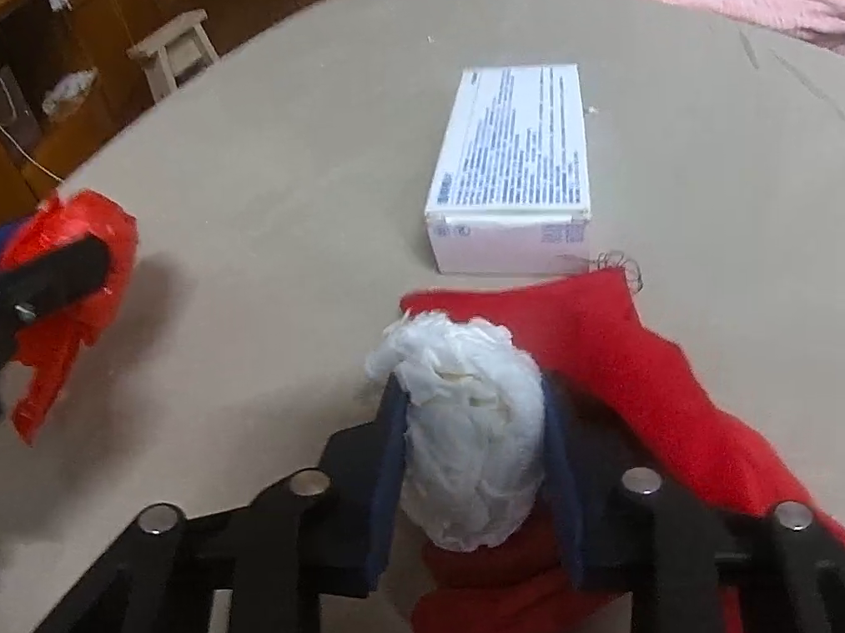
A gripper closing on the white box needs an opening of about 0.054 metres.
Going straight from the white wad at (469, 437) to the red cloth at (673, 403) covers 0.047 metres.
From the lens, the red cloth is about 0.108 metres away.
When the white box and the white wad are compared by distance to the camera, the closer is the white wad.
